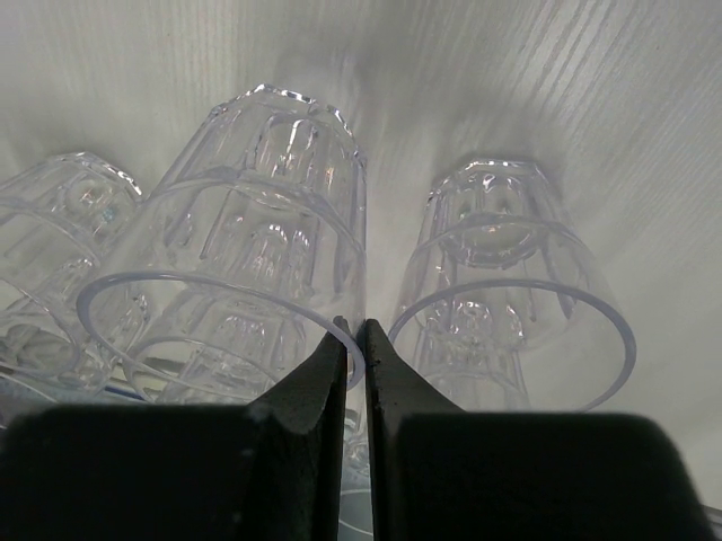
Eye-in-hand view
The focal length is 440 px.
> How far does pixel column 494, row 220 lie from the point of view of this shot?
174 millimeters.
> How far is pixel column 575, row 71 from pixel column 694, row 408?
259 millimeters.
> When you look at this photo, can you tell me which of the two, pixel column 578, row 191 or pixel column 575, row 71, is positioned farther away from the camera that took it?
Pixel column 578, row 191.
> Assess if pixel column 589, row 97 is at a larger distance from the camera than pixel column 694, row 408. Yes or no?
No.
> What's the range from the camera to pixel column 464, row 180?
198 millimeters.
